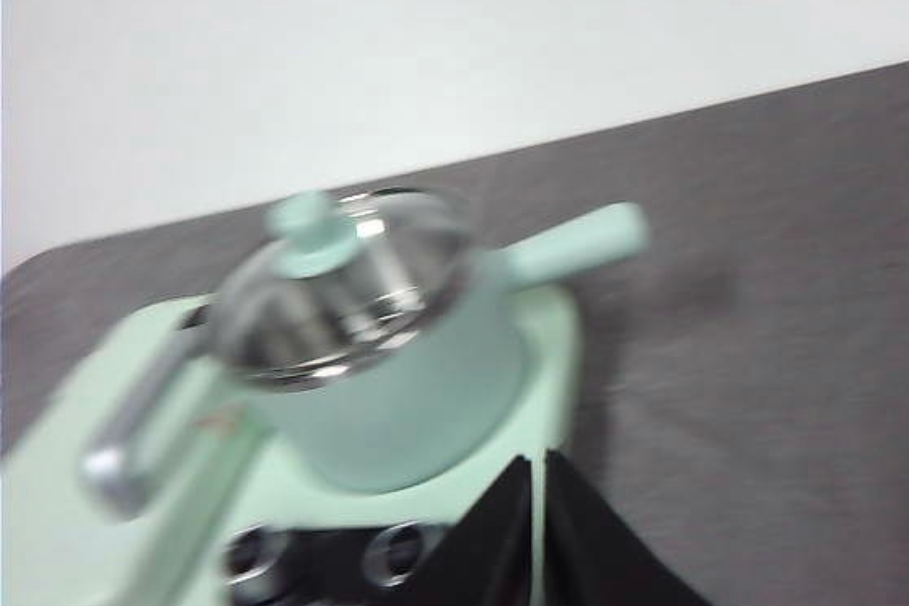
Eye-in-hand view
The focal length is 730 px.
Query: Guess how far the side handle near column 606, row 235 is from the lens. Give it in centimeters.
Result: about 39.1 centimeters
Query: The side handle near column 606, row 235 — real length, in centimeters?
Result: about 7.7 centimeters
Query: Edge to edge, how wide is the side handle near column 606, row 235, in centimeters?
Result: about 2.7 centimeters
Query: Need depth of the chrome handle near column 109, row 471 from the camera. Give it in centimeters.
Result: about 36.5 centimeters
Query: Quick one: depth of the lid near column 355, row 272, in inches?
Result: about 14.7 inches
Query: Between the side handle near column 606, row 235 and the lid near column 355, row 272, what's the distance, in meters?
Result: about 0.132 meters
